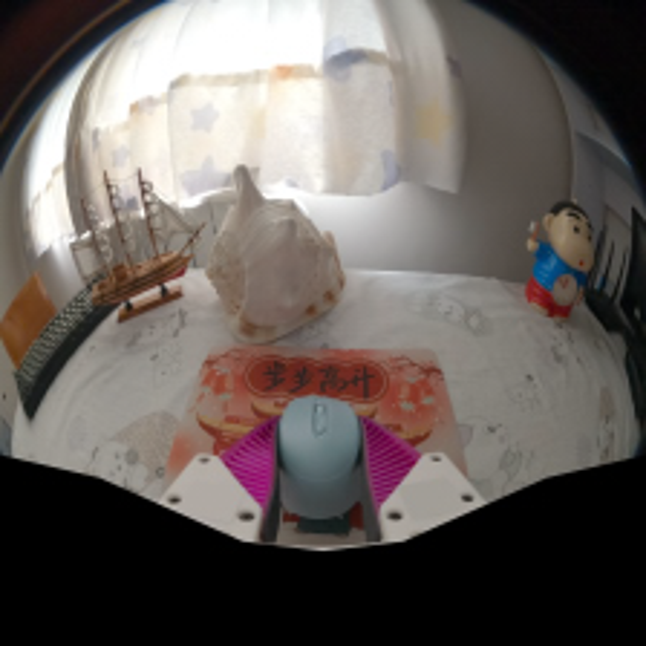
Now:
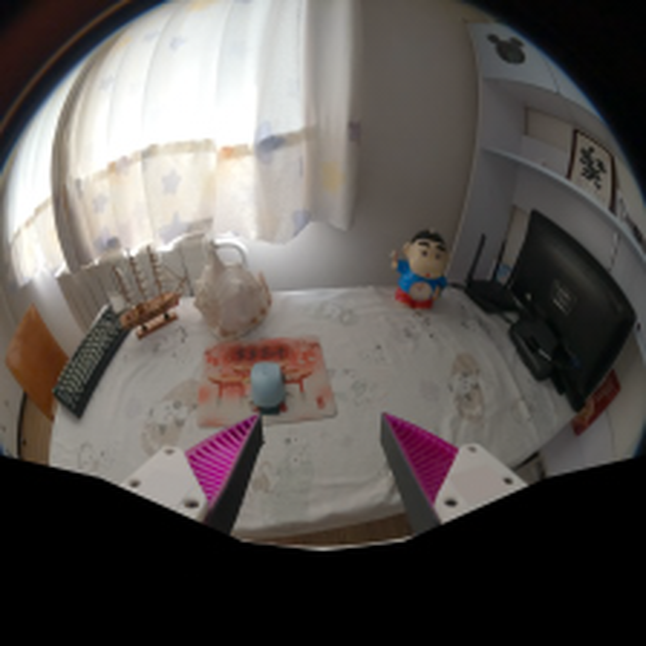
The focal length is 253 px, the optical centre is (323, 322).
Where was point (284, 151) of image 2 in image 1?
[367, 67]
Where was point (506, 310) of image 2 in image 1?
[618, 328]
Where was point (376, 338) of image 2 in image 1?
[523, 362]
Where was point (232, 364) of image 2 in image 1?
[251, 396]
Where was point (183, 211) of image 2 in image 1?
[219, 156]
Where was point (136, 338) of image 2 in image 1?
[116, 321]
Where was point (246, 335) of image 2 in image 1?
[293, 338]
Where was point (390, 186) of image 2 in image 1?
[500, 150]
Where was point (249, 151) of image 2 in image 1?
[315, 73]
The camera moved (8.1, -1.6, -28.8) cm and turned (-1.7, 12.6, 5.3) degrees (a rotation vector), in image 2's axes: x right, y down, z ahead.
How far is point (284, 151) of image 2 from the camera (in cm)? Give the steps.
Same point in image 1: (367, 67)
Lens distortion: too large to triangulate
Depth by eye ≈ 53.4 cm
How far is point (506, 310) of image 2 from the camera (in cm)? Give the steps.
Same point in image 1: (618, 328)
Lens distortion: too large to triangulate
Depth by eye ≈ 70.5 cm
